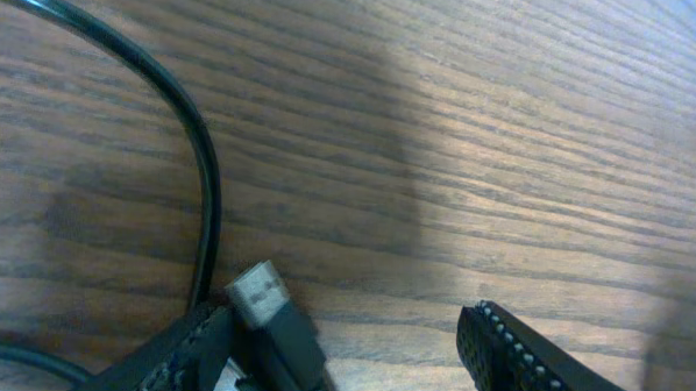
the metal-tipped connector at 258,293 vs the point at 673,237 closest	The metal-tipped connector at 258,293
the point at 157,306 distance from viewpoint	9.3 cm
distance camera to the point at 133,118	9.2 cm
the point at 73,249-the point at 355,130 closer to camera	The point at 73,249
